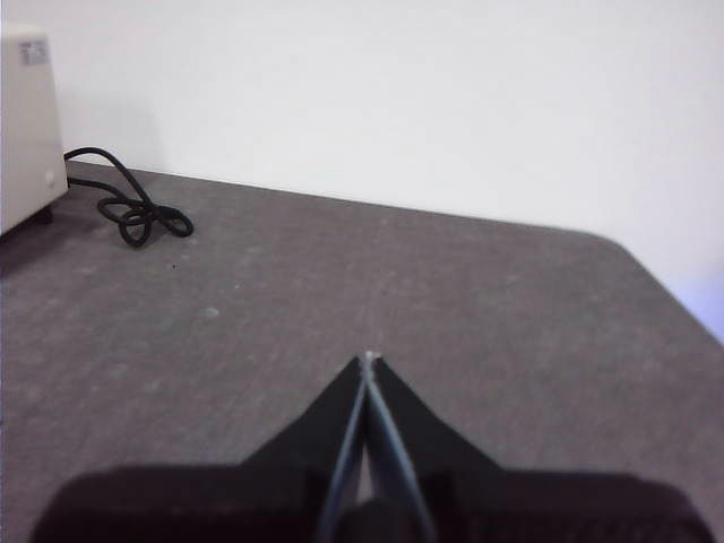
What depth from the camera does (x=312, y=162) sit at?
801 millimetres

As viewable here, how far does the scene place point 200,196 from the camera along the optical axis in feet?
2.441

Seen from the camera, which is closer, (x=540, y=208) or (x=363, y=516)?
(x=363, y=516)

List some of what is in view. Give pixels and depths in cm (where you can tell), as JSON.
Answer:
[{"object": "table", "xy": [475, 307], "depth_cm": 56.7}, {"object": "cord", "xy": [134, 208]}]

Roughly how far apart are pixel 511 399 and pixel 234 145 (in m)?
0.572

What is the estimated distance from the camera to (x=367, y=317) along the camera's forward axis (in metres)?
0.516

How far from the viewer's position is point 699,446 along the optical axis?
416mm

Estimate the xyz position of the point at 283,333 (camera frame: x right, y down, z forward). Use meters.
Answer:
(-0.081, 0.059, 0.470)

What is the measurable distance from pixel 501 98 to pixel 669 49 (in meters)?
0.223

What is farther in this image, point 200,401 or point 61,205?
point 61,205

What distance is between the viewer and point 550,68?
71.4 centimetres

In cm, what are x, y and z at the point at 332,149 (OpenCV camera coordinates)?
(-6.1, -18.6, 79.2)

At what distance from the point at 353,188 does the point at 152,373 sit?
0.495 meters

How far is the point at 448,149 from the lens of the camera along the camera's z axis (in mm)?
784

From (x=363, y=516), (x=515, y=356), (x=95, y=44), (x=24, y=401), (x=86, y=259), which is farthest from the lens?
(x=95, y=44)

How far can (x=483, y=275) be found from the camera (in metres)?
0.642

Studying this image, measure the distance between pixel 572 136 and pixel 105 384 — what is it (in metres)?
0.681

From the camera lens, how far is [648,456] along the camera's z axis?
397 millimetres
